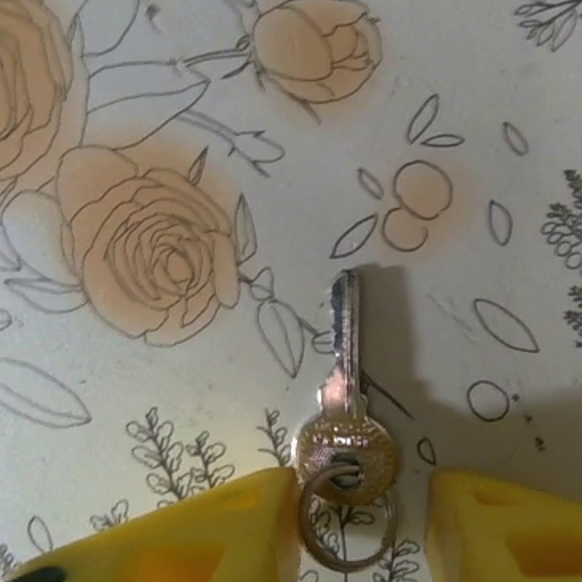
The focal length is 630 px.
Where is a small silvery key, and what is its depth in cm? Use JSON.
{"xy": [346, 454], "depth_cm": 9.1}
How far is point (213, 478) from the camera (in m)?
0.097
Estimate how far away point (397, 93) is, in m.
0.091
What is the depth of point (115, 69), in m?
0.095
